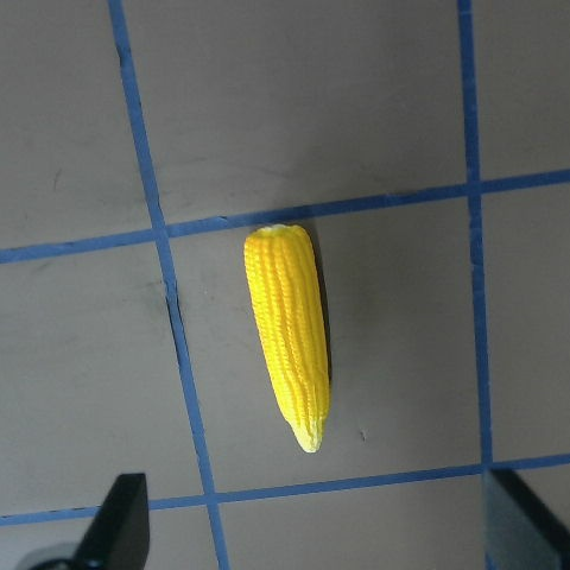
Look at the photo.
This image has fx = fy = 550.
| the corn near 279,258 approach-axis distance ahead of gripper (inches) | 9.0 |
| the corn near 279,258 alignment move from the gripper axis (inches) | left: 0.2 / up: 2.1 |
